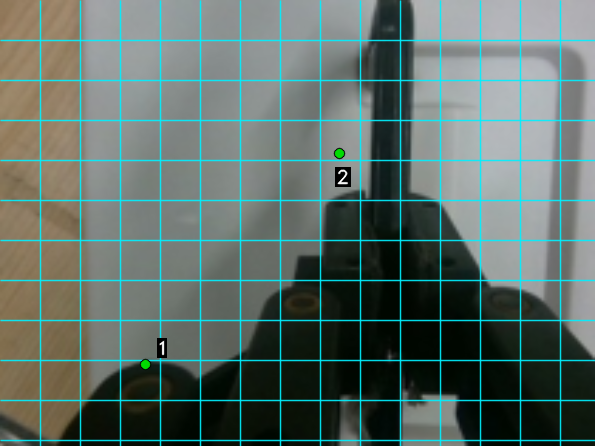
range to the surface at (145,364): 6.5 cm
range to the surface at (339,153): 16.4 cm
